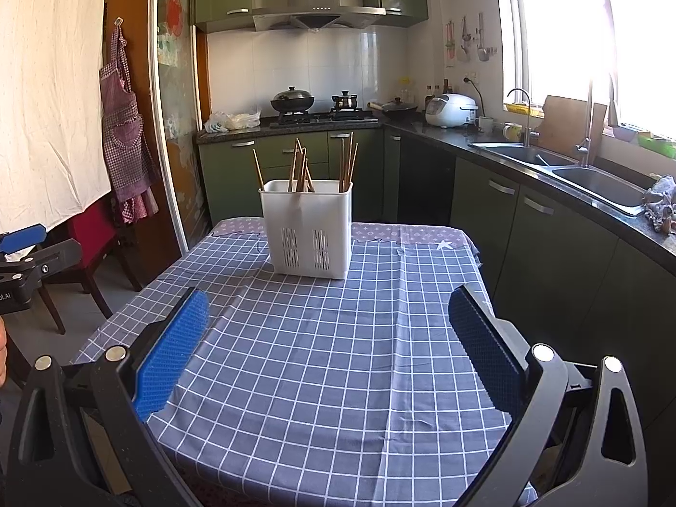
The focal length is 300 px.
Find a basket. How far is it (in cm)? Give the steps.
Location: (307, 225)
Endpoints: (265, 228), (350, 229)
Size in the image = √((350 − 265)² + (229 − 228)²) = 85 px
Physical size ≈ 14.1 cm
Depth = focal length × physical size / size in the image = 300 × 14.1 / 85 = 49.8 cm
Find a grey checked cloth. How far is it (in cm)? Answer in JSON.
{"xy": [318, 397], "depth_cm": 28.4}
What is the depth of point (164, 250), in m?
1.48
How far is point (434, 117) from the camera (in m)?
1.66
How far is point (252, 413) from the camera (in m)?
0.26
